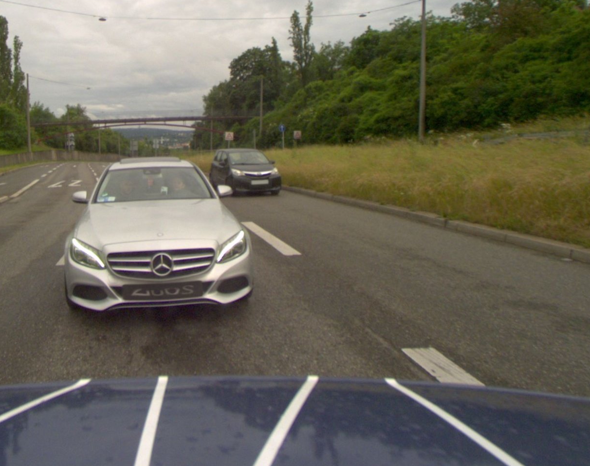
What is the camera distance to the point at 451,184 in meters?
9.86

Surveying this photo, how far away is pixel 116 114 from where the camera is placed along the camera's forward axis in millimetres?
67540

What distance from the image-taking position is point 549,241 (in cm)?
764

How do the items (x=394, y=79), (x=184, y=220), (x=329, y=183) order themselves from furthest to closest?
(x=394, y=79), (x=329, y=183), (x=184, y=220)

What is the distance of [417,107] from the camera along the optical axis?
39.1m

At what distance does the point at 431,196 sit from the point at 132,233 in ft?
23.2

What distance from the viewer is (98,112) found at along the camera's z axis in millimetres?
66217

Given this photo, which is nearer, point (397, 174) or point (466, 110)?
point (397, 174)

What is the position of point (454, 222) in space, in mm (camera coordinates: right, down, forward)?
(2679, -280, 9303)

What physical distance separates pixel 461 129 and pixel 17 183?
30.1m

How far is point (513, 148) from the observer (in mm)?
11868

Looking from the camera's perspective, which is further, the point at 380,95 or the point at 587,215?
the point at 380,95

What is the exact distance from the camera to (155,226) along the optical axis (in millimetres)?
4314

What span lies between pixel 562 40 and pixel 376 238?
2992 cm

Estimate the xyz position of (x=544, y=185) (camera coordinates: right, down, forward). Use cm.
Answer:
(378, -87, 856)

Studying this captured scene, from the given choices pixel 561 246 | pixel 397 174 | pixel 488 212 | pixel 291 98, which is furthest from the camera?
pixel 291 98

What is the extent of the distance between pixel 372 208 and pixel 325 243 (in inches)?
144

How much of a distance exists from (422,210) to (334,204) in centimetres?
314

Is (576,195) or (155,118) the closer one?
(576,195)

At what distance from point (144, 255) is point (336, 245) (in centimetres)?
469

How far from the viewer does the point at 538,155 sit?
11417 millimetres

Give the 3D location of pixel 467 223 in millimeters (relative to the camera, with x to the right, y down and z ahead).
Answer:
(2834, -267, 9147)

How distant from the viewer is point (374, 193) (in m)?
11.7
